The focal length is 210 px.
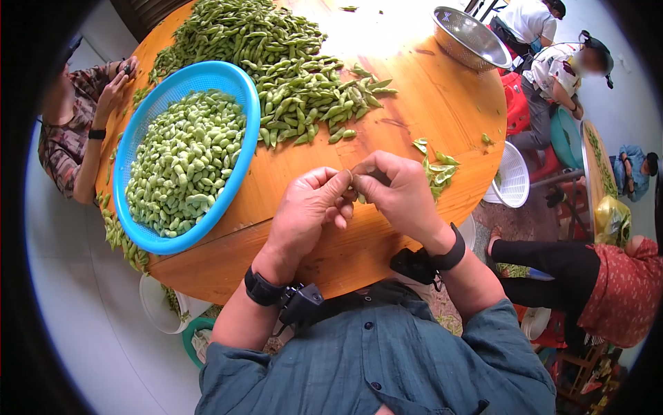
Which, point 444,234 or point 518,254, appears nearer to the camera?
point 444,234

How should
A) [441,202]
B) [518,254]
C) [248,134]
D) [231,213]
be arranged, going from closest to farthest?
[248,134] < [231,213] < [441,202] < [518,254]

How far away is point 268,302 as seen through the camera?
0.22 m

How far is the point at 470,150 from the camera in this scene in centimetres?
34.3

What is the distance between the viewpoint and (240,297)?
221 mm

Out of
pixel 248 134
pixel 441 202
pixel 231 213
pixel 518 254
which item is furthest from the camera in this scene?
pixel 518 254

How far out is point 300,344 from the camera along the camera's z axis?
253mm

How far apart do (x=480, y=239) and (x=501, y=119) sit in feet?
3.28

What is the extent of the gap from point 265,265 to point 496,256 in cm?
133.0

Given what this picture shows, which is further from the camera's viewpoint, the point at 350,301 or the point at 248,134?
the point at 350,301

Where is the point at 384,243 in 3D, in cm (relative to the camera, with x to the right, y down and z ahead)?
(5.4, 5.4, 31.2)

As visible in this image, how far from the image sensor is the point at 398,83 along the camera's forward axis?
0.34 metres

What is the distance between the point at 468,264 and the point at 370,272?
0.14 metres

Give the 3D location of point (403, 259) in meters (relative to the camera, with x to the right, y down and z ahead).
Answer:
(0.073, 0.067, 0.264)

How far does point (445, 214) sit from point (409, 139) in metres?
0.14

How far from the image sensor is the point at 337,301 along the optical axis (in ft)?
1.16

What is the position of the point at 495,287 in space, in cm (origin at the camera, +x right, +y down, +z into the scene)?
(21.6, 11.7, 24.1)

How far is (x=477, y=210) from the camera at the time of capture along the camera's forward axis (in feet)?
3.78

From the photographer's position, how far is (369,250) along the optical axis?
306 millimetres

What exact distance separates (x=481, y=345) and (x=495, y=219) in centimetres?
132.0

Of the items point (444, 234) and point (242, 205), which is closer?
point (444, 234)

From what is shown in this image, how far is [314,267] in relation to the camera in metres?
0.29

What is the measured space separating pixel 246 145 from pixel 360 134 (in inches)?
7.02
